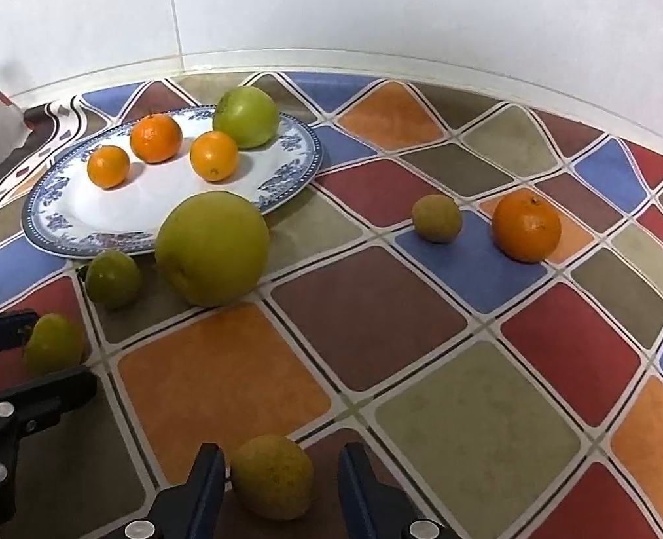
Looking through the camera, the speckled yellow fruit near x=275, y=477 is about 4.1 in away.
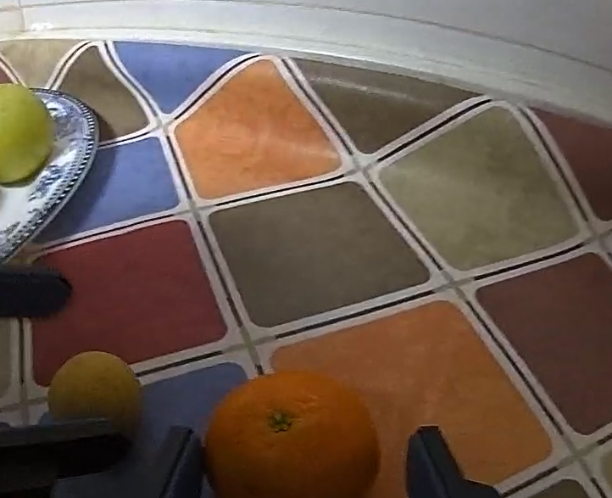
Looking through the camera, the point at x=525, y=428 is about 5.6 in away.
